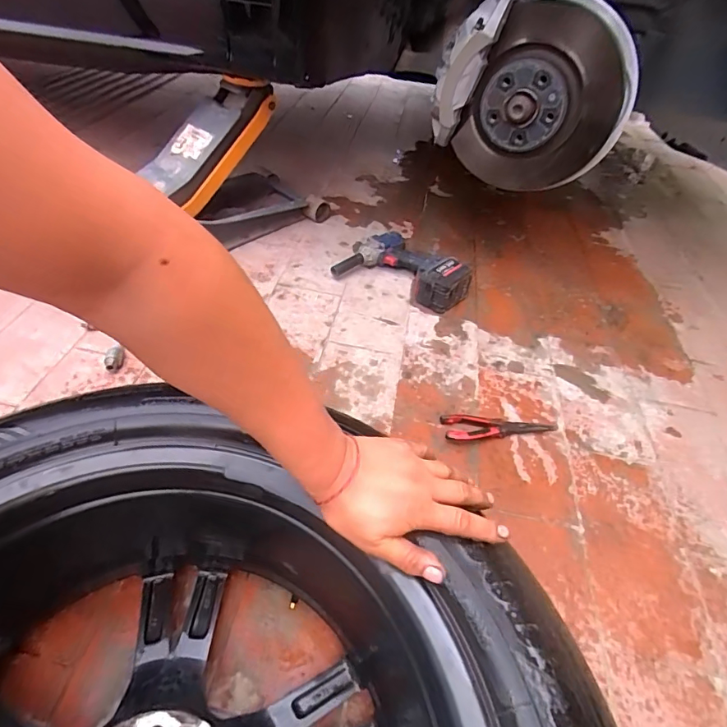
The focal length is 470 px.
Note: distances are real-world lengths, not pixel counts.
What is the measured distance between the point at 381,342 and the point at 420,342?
8.3 cm

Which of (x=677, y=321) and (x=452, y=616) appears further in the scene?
(x=677, y=321)

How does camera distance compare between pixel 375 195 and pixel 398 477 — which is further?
pixel 375 195

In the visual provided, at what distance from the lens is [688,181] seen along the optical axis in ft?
6.11

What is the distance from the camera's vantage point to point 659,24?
1073mm

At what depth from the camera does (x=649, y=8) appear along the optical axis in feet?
3.45

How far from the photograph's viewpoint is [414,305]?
106.5 cm

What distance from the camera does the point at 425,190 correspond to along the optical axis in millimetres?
1515

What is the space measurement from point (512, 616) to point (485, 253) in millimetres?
1070

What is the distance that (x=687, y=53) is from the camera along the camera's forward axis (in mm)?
1046

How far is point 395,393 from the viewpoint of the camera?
870 mm

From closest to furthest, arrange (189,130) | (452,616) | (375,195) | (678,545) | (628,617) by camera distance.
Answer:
(452,616)
(628,617)
(678,545)
(189,130)
(375,195)

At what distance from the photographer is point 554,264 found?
4.147ft

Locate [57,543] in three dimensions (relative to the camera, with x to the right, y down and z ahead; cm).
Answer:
(-31.1, 18.2, 46.8)

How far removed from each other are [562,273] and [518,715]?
1.10m

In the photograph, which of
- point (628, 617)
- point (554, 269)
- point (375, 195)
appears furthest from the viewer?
point (375, 195)

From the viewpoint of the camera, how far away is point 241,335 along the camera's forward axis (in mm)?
278

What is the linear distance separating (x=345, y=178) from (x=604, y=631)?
1350 millimetres

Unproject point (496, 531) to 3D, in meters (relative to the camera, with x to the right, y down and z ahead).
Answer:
(0.115, 0.146, 0.417)

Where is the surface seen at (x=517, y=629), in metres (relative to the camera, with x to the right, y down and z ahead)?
(0.117, 0.202, 0.368)

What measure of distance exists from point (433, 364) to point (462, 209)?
753 mm

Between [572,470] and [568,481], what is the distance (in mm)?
27
